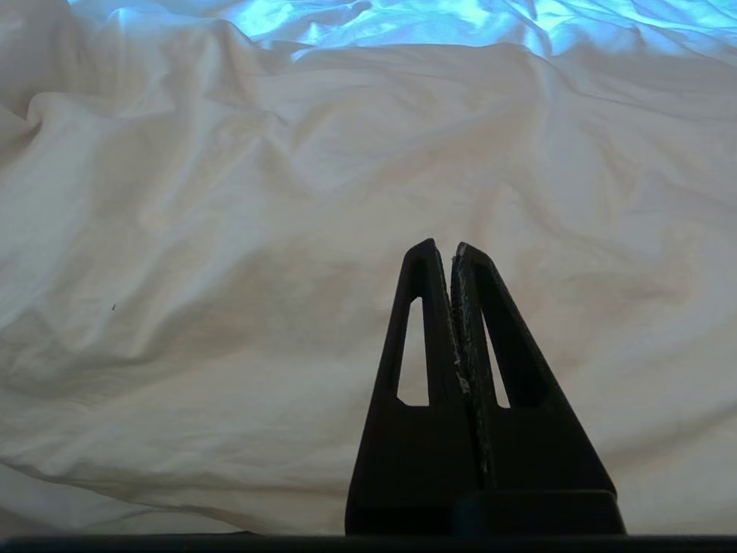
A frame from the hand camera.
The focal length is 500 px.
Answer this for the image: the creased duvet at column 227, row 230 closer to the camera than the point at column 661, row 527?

no

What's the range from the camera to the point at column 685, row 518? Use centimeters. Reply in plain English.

Looking through the camera, the point at column 685, row 518 is about 21.8 cm away.

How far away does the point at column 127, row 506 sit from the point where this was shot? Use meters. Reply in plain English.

The point at column 127, row 506 appears at a camera distance of 0.330 m.

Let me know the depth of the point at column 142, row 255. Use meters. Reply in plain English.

The z-distance from the camera to the point at column 142, row 255 is 0.312 m.

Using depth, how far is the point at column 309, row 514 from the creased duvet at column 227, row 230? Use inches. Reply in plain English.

As the crow flies, the point at column 309, row 514 to the creased duvet at column 227, row 230 is 6.7 in.

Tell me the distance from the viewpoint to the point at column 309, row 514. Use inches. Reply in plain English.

In this image, the depth of the point at column 309, row 514 is roughly 10.5 in.

